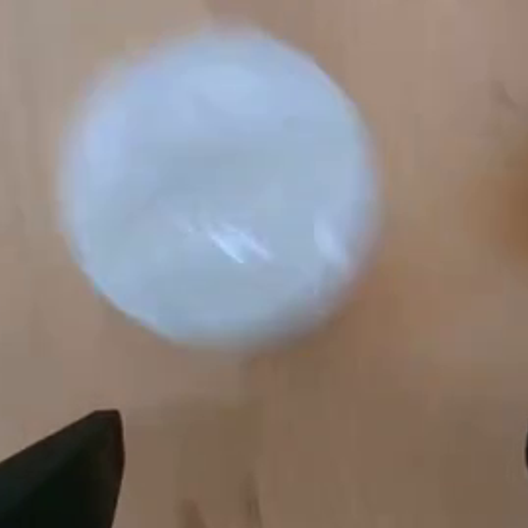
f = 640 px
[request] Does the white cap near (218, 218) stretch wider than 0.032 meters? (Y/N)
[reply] Y
